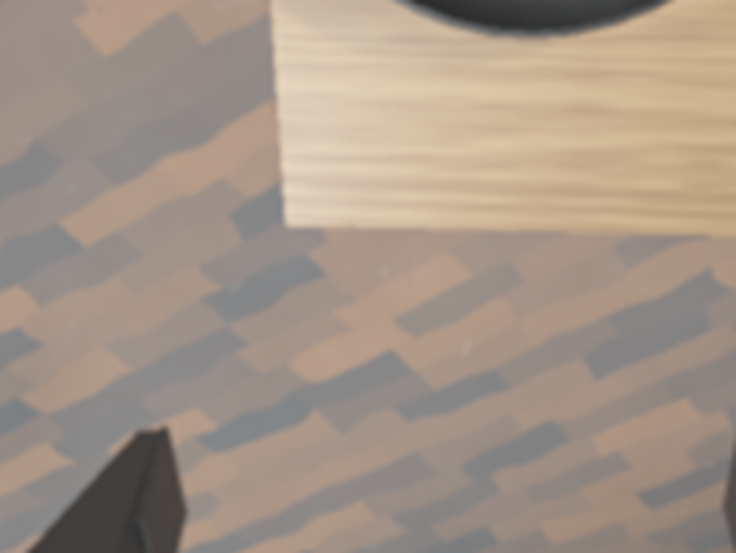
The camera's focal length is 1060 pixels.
Is pixel [235, 83] or pixel [354, 520] the nearer one? Answer: pixel [235, 83]
Is pixel [540, 235] or pixel [507, 429] the nearer one? Answer: pixel [540, 235]
Measure how far pixel [235, 83] and pixel [354, 520] are from each other. Answer: about 29.2 centimetres
